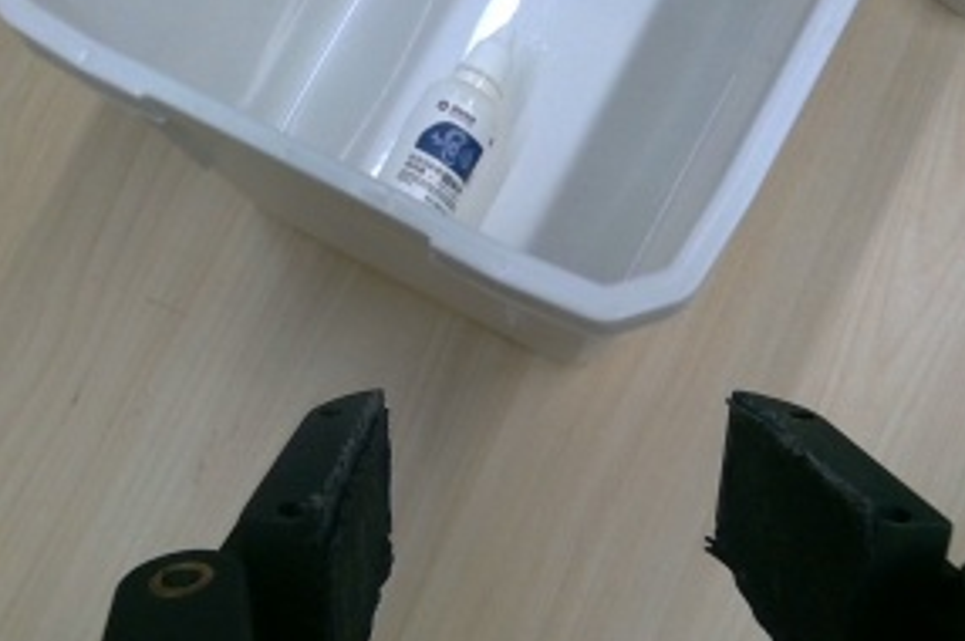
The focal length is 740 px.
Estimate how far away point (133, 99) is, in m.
0.162
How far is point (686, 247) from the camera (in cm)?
14.6
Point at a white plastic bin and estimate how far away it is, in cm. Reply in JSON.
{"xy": [663, 79], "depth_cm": 28.5}
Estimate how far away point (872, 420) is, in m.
0.267
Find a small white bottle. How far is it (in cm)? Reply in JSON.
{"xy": [450, 136], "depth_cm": 25.5}
